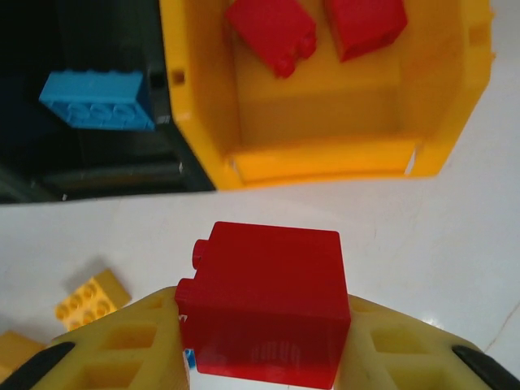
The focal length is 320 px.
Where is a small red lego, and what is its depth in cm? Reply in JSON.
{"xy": [366, 26], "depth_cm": 15.7}
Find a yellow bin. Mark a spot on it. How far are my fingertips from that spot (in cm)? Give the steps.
Where the fingertips would meet: at (263, 309), depth ≈ 9.4 cm
Yellow bin: at (383, 114), depth ≈ 19.0 cm
Forward = object depth - fingertip depth = 19.0 - 9.4 = 9.6 cm
Right of the fingertips ≈ 7.4 cm
Down from the fingertips ≈ -8.2 cm
Distance = √(forward² + right² + down²) = √(9.6² + 7.4² + (-8.2)²) = 14.6 cm
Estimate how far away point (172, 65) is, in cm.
13.1
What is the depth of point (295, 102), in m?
0.198
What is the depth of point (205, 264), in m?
0.085
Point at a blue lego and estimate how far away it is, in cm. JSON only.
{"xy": [109, 101], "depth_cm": 18.5}
